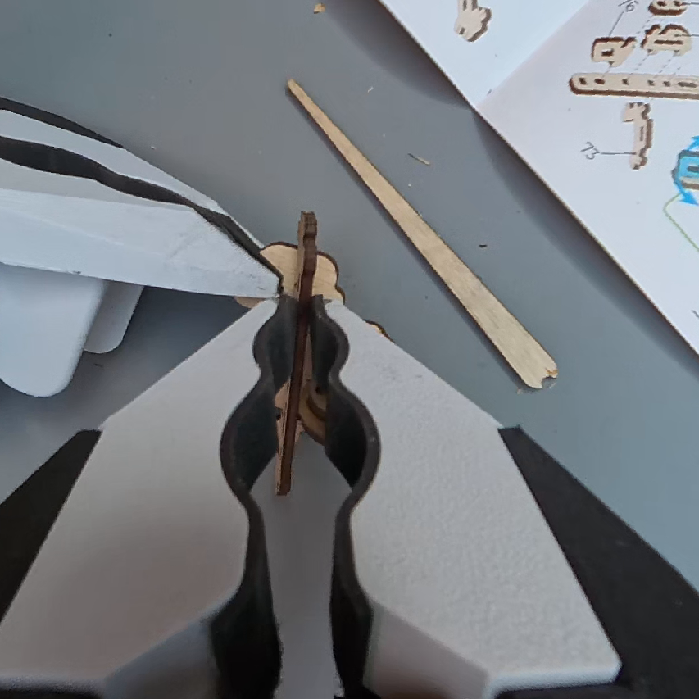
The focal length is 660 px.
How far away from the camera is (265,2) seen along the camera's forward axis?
18.4 cm

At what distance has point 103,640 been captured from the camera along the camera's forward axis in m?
0.065

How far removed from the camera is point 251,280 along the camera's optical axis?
154 mm

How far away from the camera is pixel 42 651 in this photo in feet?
0.210

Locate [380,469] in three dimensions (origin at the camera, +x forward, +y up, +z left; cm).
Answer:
(8.9, -1.6, -0.4)

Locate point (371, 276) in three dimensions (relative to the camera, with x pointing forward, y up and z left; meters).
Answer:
(0.182, 0.020, -0.005)

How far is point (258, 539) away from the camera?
0.256 ft

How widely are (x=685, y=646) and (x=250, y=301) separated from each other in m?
0.120

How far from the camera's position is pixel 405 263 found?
0.179m

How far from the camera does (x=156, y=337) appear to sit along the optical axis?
0.202 m

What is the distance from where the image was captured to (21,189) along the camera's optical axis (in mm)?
137

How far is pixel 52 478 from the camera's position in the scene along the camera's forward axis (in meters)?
0.085

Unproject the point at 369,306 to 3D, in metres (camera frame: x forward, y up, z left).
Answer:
(0.183, 0.011, -0.004)
